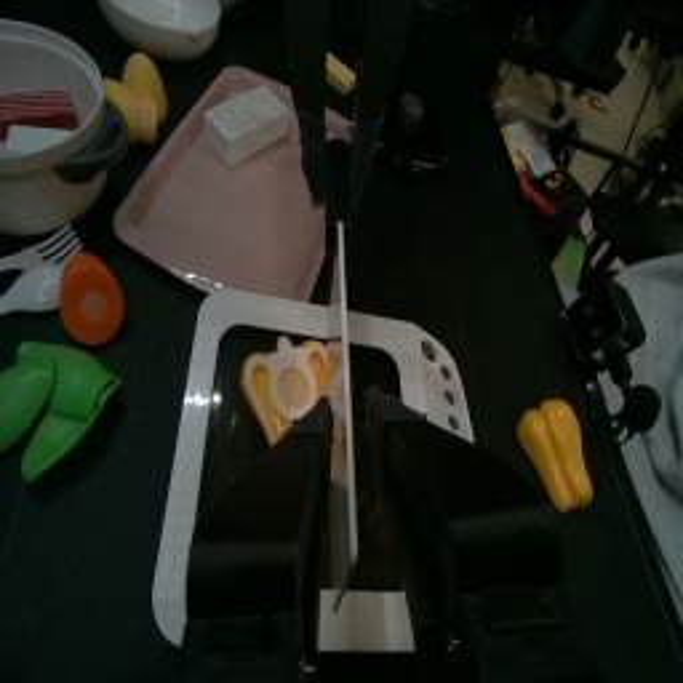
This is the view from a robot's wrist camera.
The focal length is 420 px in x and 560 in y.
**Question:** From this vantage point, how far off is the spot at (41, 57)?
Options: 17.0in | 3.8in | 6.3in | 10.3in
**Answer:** 10.3in

